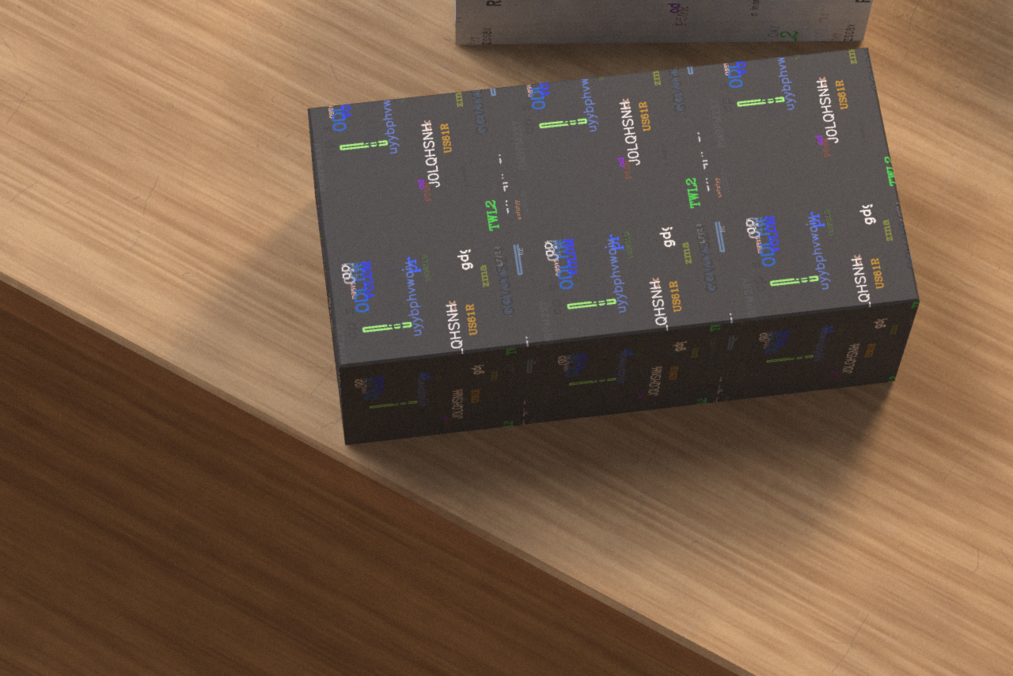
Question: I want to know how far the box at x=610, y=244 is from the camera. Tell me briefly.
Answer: Somewhere near 1000 mm.

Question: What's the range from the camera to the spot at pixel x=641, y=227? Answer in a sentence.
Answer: I'd say 1003 mm.

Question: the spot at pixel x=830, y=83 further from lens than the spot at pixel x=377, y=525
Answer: No.

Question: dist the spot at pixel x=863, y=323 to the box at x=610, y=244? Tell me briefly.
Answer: Straight line: 84 mm.

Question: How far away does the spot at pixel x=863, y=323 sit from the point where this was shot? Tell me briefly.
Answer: About 1004 mm from the camera.

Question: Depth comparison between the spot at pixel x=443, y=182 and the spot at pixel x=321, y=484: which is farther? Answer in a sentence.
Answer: The spot at pixel x=321, y=484 lies farther out.

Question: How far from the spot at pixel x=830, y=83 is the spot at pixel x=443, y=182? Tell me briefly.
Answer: Straight line: 130 mm.

